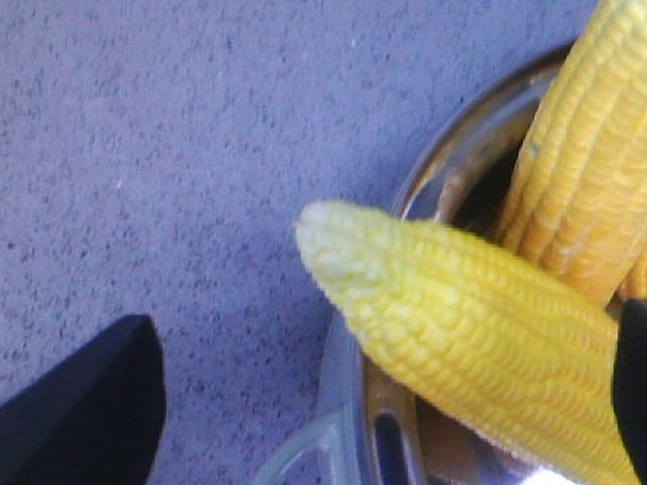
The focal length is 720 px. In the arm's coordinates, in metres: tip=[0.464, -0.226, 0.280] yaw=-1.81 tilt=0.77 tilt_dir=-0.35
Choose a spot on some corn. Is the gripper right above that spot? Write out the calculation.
Corn: at (454, 316)
Spot straight below the gripper: (349, 393)
Gap right in the image ~ 0.022 m
Gap up in the image ~ 0.015 m
Image right, in the arm's axes = (cos(yaw), sin(yaw)) = (cos(-1.81), sin(-1.81)) = (-0.237, -0.972)
Image up, in the arm's axes = (-sin(yaw), cos(yaw)) = (0.972, -0.237)
Move = gap right * image right + gap up * image up = 0.022 * (-0.237, -0.972) + 0.015 * (0.972, -0.237) = (0.009, -0.025) m
New position = tip + move = (0.464, -0.226) + (0.009, -0.025) = (0.473, -0.251) m
Distance to move = sqrt(0.009**2 + (-0.025)**2) = 0.027 m
Lined up (within 0.02 m)? 0.027 >= 0.02, so no
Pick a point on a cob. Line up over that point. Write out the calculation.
Cob: at (630, 108)
Spot straight below the gripper: (349, 393)
Gap right in the image ~ 0.069 m
Gap up in the image ~ 0.068 m
Image right, in the arm's axes = (cos(yaw), sin(yaw)) = (cos(-1.81), sin(-1.81)) = (-0.237, -0.972)
Image up, in the arm's axes = (-sin(yaw), cos(yaw)) = (0.972, -0.237)
Move = gap right * image right + gap up * image up = 0.069 * (-0.237, -0.972) + 0.068 * (0.972, -0.237) = (0.050, -0.083) m
New position = tip + move = (0.464, -0.226) + (0.050, -0.083) = (0.514, -0.309) m
Distance to move = sqrt(0.050**2 + (-0.083)**2) = 0.097 m
Lined up already (within 0.02 m)? 0.097 >= 0.02, so no
